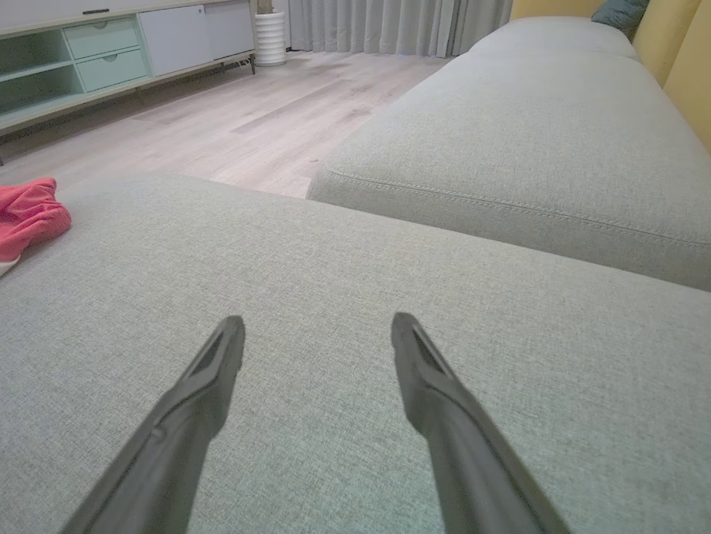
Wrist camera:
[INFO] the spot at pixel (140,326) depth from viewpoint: 22.5 centimetres
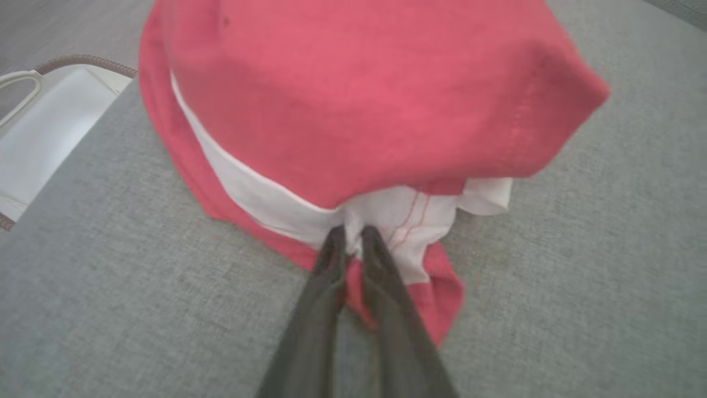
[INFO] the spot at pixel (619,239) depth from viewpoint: 10.3 centimetres
